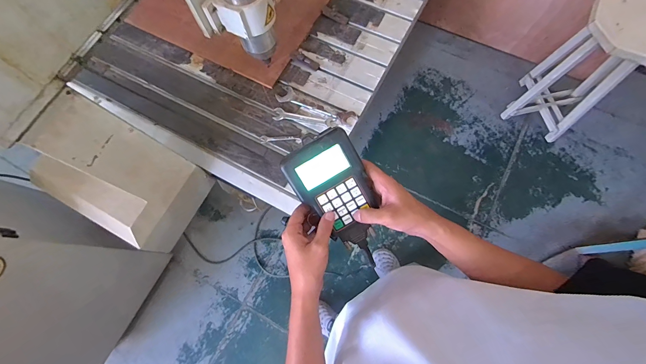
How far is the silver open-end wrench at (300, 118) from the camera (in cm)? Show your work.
Edges: (274, 113), (339, 121)
Physical size across the view ≈ 19.7 cm
Apparent size = √((339 - 274)² + (121 - 113)²) = 65 px
Focal length ≈ 300 px
Depth = focal length · physical size / apparent size = 300 · 19.7 / 65 = 90.9 cm
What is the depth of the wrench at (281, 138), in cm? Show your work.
Edges: (260, 139), (302, 139)
Physical size across the view ≈ 12.4 cm
Apparent size = 302 - 260 = 42 px
Depth = focal length · physical size / apparent size = 300 · 12.4 / 42 = 88.6 cm
